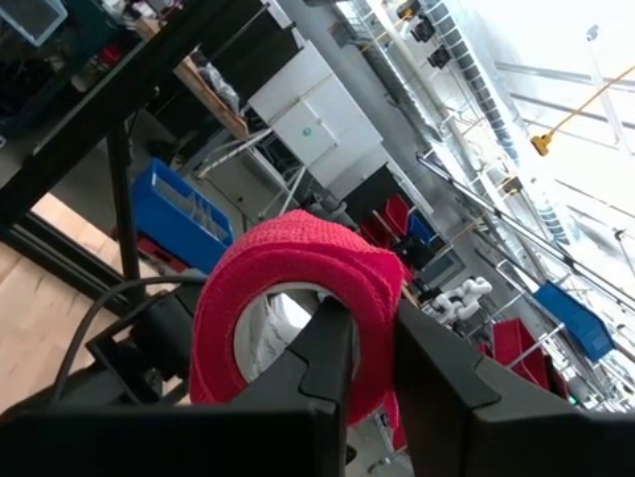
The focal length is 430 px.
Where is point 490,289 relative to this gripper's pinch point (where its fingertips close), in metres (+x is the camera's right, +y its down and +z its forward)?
(1.413, 0.401, 3.369)

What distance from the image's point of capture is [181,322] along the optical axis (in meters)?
0.359

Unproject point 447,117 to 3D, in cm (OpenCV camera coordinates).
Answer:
(151.1, -140.1, 490.0)

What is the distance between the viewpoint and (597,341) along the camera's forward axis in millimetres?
2885

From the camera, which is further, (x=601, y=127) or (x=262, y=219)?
(x=262, y=219)

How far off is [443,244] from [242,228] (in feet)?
8.097

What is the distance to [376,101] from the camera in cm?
524.1

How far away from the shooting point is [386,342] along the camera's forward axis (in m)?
0.093

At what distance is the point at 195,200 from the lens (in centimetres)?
236.5

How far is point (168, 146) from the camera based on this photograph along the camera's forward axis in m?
3.202

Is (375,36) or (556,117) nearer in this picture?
(556,117)

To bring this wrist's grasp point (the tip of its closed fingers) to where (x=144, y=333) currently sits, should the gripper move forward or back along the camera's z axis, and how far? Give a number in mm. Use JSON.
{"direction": "forward", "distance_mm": 244}

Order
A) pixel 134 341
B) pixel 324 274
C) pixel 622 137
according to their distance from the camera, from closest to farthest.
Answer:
pixel 324 274, pixel 134 341, pixel 622 137

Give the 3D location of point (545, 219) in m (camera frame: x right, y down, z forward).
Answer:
(2.661, -0.224, 4.879)

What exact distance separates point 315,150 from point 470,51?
1.956 metres

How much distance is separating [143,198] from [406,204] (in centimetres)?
371.7

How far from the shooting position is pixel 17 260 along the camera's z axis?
58.8cm

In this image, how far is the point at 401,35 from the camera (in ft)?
14.823

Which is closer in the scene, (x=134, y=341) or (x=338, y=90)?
(x=134, y=341)

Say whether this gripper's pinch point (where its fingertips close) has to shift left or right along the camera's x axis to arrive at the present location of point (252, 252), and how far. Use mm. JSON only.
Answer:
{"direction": "left", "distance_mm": 28}

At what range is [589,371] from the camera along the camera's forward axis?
330.8 cm

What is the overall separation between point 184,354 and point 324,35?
5.157 m

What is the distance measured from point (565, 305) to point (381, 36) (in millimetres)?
3354

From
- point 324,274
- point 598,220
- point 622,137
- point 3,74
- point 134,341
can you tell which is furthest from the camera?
point 598,220

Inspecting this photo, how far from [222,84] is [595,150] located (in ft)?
11.131

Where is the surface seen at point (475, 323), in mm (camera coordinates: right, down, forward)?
(1426, 769, 3796)

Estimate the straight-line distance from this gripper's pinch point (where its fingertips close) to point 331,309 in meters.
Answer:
0.018
